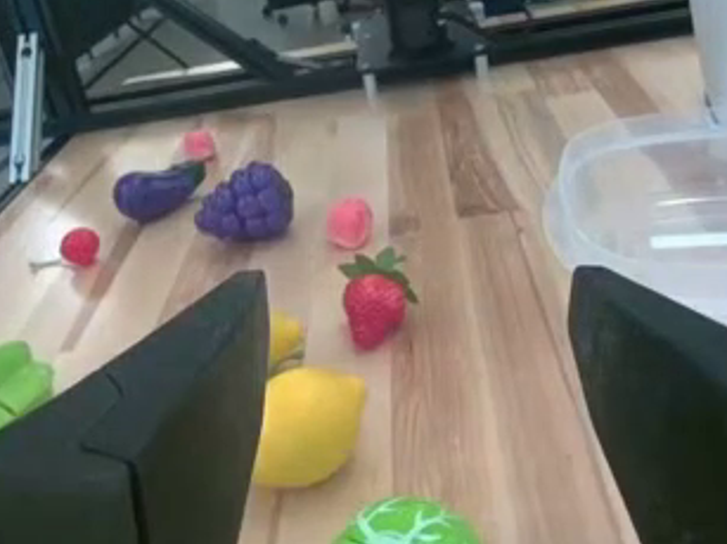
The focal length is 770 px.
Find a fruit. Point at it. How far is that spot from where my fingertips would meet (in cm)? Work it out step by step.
Where the fingertips would meet: pixel (423, 297), depth ≈ 10.9 cm
Fruit: pixel (316, 398), depth ≈ 30.0 cm
Forward = object depth - fingertip depth = 30.0 - 10.9 = 19.1 cm
Right of the fingertips ≈ -2.3 cm
Down from the fingertips ≈ 7.2 cm
Total distance = √(forward² + right² + down²) = √(19.1² + (-2.3)² + 7.2²) = 20.5 cm
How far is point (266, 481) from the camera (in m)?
0.292
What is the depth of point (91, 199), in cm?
61.9
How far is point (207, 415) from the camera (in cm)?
7.5
